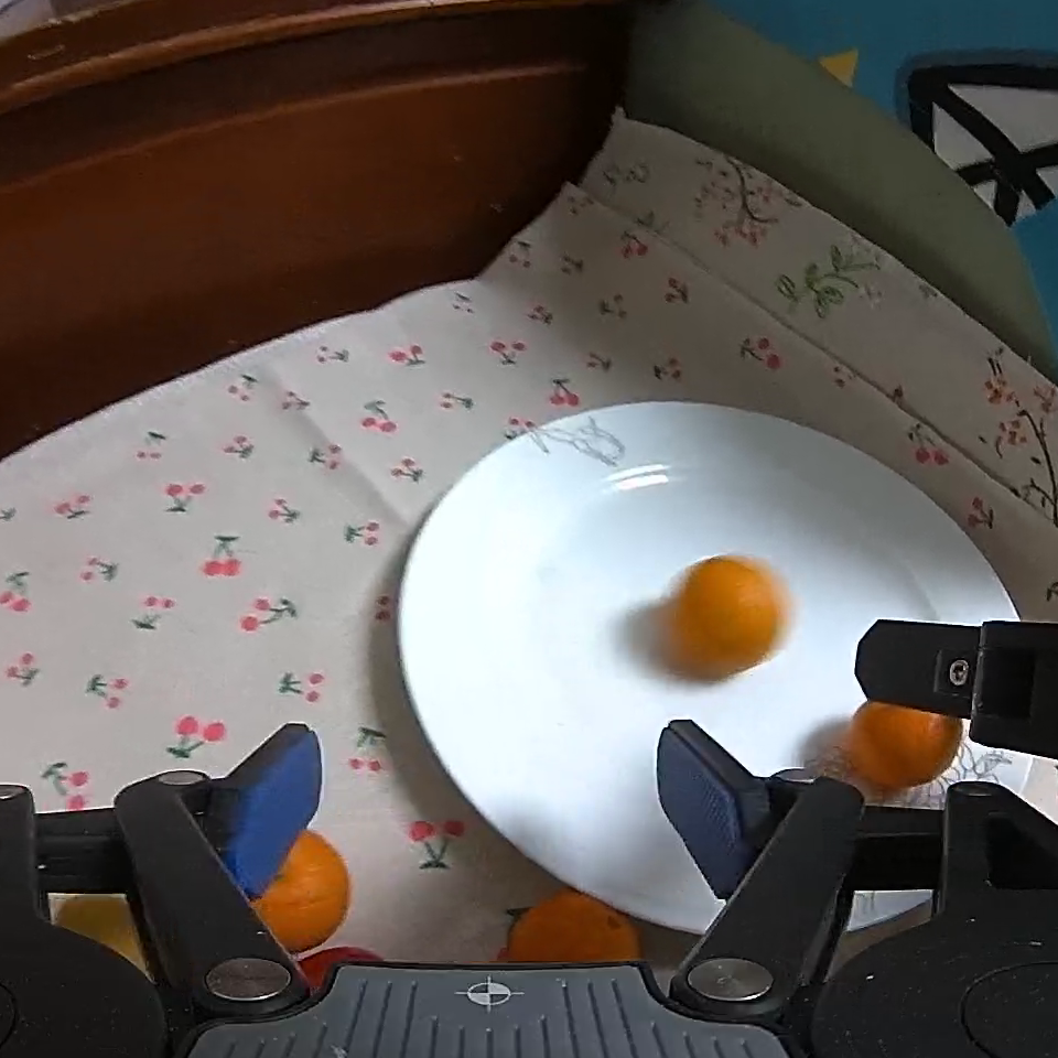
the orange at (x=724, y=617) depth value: 23.0 centimetres
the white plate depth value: 26.8 centimetres
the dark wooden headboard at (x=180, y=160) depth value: 29.4 centimetres
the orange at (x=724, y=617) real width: 3.4 centimetres
